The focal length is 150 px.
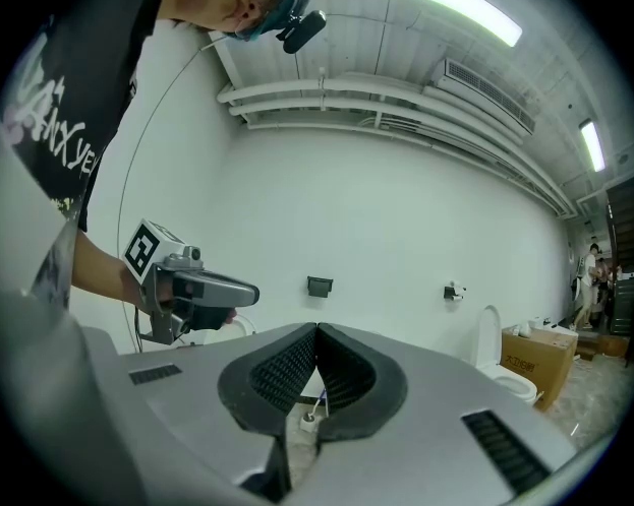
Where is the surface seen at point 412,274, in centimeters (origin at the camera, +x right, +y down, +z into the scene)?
(77.7, 18.3, 112.7)

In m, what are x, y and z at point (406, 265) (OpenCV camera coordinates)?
(0.725, 0.107, 1.140)

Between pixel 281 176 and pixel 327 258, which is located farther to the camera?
pixel 281 176

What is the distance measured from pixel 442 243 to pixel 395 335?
0.90 m

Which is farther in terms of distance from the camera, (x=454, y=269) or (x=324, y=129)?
(x=324, y=129)

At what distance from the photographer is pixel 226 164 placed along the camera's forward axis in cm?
136.4

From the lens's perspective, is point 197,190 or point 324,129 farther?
point 324,129

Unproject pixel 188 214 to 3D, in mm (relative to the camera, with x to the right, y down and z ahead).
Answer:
(-1111, -322, 1080)

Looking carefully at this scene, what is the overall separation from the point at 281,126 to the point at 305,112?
44.8cm

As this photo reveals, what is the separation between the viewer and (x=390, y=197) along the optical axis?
1223 millimetres

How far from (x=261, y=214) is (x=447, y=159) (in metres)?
2.12

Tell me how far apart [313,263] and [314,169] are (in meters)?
0.86

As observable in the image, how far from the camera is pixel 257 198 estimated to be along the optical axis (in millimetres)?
1280

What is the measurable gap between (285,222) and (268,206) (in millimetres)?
220

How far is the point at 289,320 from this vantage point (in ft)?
3.70

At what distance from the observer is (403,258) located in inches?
45.24

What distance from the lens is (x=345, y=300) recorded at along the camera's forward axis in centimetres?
113.0

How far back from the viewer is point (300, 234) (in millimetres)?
1215

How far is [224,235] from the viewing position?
1251 mm

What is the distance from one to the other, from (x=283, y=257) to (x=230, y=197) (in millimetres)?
800

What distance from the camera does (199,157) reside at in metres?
1.05
